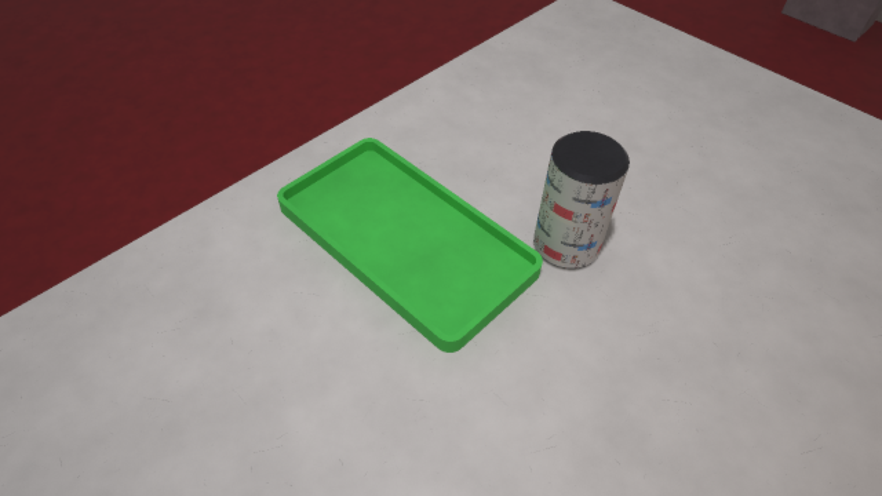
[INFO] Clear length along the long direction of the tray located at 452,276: 24 cm
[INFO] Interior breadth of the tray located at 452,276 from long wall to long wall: 12 cm
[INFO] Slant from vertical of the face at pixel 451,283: 90°
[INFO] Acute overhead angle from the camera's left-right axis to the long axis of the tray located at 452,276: 44°
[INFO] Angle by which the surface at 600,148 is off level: 0°
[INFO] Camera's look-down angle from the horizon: 50°
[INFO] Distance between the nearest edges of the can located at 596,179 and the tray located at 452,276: 1 cm
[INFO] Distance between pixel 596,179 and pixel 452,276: 16 cm
